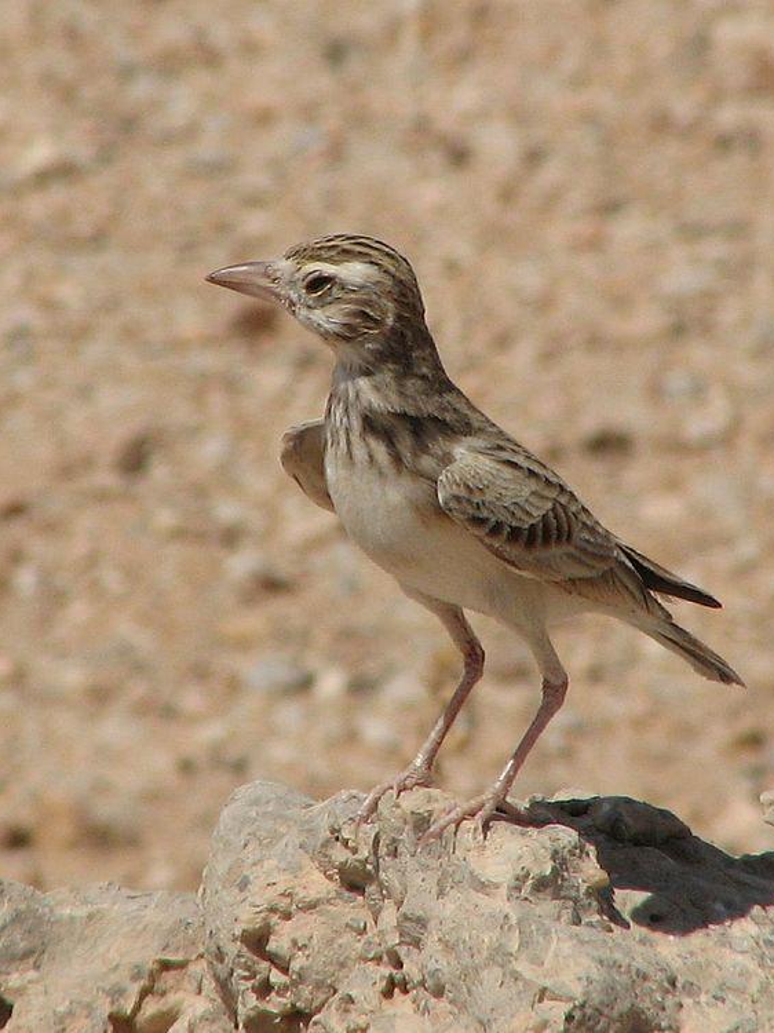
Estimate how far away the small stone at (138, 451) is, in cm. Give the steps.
Edges: (147, 429), (127, 478)
Real span ~ 31.8 cm
Apparent span = sqrt((147 - 127)**2 + (478 - 429)**2) = 53 px
Focal length ~ 1880 px
Depth = focal length * real span / apparent span = 1880 * 31.8 / 53 = 1128.0 cm
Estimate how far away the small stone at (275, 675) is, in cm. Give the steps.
Edges: (244, 675), (314, 675)
Real span ~ 37.2 cm
Apparent span = 314 - 244 = 70 px
Depth = focal length * real span / apparent span = 1880 * 37.2 / 70 = 999.1 cm
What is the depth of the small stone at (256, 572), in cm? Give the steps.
Edges: (230, 556), (283, 595)
Real span ~ 36.5 cm
Apparent span = sqrt((283 - 230)**2 + (595 - 556)**2) = 66 px
Depth = focal length * real span / apparent span = 1880 * 36.5 / 66 = 1039.7 cm
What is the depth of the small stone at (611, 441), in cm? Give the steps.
Edges: (582, 441), (634, 441)
Real span ~ 31.9 cm
Apparent span = 634 - 582 = 52 px
Depth = focal length * real span / apparent span = 1880 * 31.9 / 52 = 1153.3 cm
